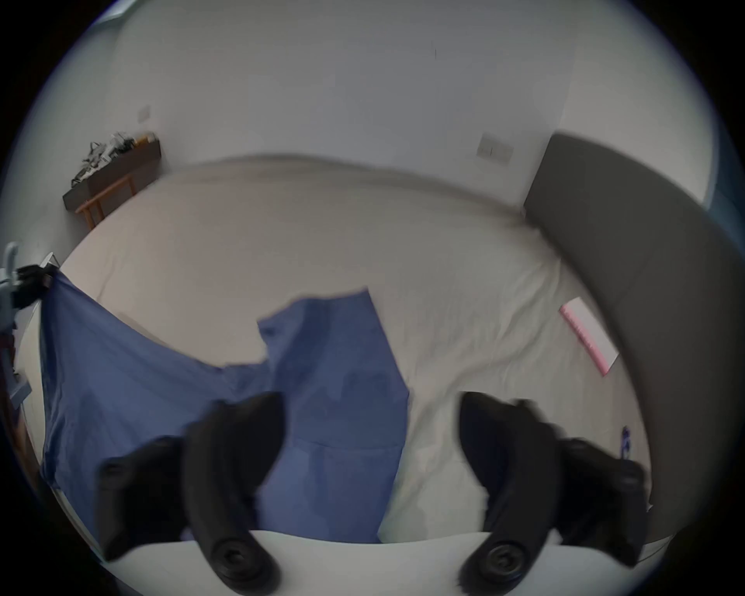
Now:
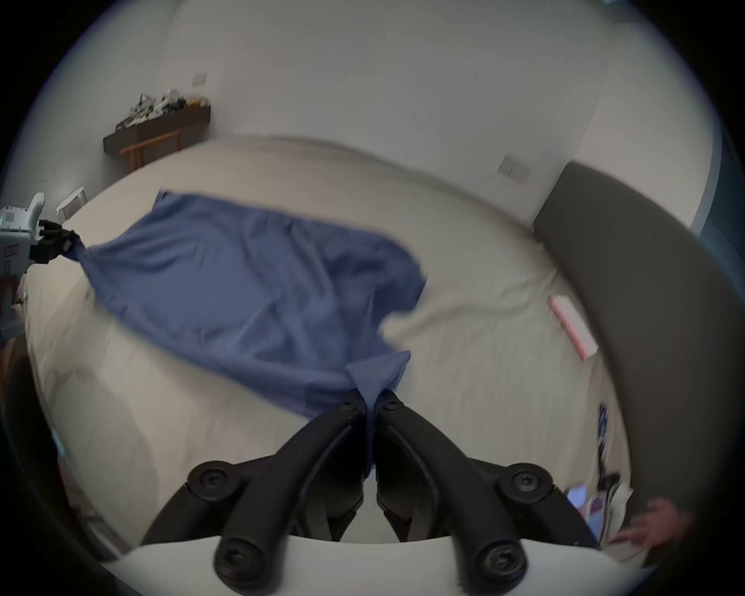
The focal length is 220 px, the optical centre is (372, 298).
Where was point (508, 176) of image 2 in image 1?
[489, 158]
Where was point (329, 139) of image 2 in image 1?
[283, 152]
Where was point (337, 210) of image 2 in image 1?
[288, 252]
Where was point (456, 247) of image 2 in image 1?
[446, 271]
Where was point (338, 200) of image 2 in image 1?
[290, 236]
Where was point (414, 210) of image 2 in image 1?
[388, 226]
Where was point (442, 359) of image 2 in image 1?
[442, 462]
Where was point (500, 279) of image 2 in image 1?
[506, 303]
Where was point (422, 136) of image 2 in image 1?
[385, 129]
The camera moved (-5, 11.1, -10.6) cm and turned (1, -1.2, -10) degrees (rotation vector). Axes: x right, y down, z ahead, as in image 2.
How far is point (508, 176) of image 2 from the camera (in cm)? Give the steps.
Match in image 1: (489, 158)
Lens distortion: too large to triangulate
Depth by eye ≈ 92.4 cm
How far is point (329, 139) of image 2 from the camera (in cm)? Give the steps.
Match in image 1: (283, 152)
Lens distortion: too large to triangulate
Depth by eye ≈ 101.6 cm
